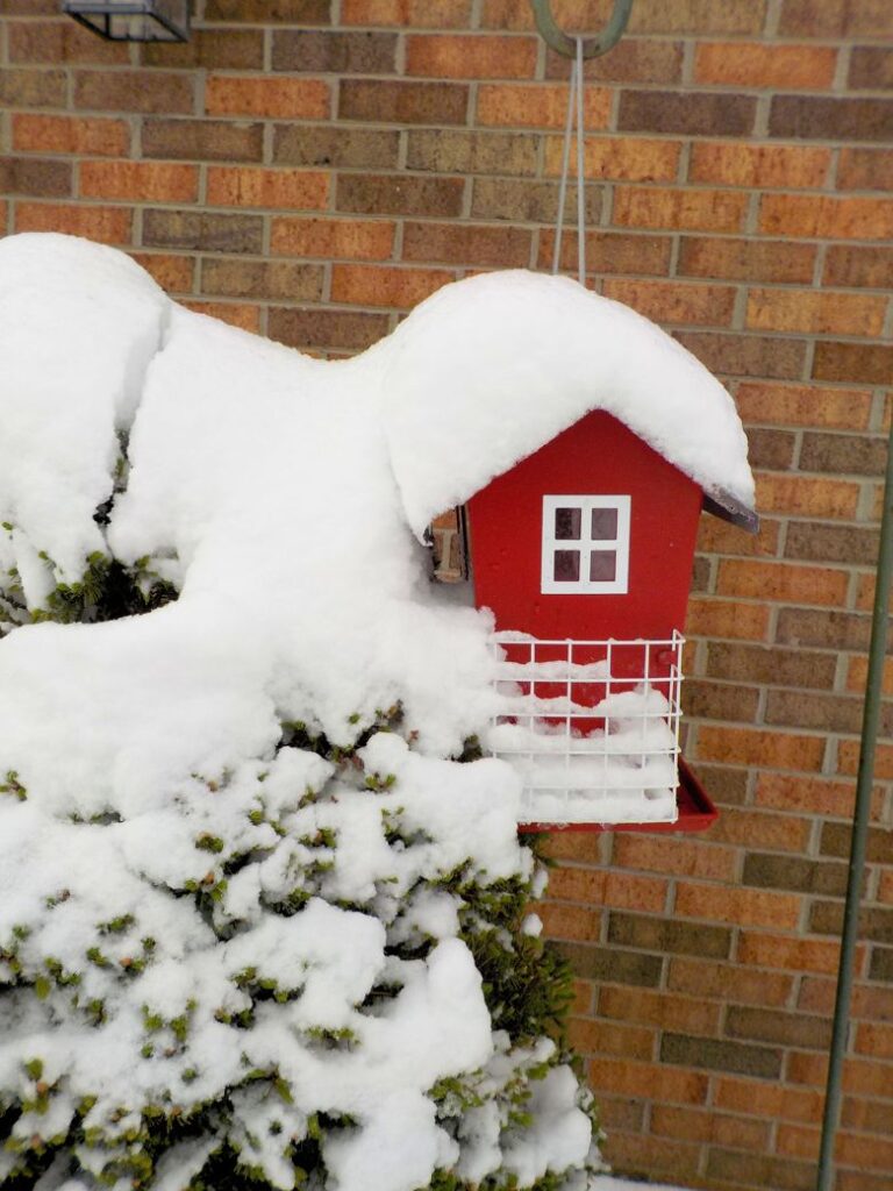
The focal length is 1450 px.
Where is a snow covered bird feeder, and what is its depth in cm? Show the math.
Position in the image: (583, 540)
Edge pixels: (554, 278), (615, 826)
Size in the image = sqrt((615 - 554)**2 + (826 - 278)**2) = 551 px
Real size ~ 44.1 cm
Depth = focal length * real size / size in the image = 1450 * 44.1 / 551 = 116.1 cm
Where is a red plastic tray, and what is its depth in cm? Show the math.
Position in the image: (685, 822)
Edge pixels: (523, 834), (711, 803)
Size in the image = sqrt((711 - 523)**2 + (834 - 803)**2) = 191 px
Real size ~ 16.3 cm
Depth = focal length * real size / size in the image = 1450 * 16.3 / 191 = 123.7 cm
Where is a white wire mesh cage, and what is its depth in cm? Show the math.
Position in the image: (590, 726)
Edge pixels: (494, 635), (676, 808)
Size in the image = sqrt((676 - 494)**2 + (808 - 635)**2) = 251 px
Real size ~ 20.2 cm
Depth = focal length * real size / size in the image = 1450 * 20.2 / 251 = 116.7 cm
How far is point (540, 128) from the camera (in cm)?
170.7
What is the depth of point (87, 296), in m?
1.169
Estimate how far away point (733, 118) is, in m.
1.674
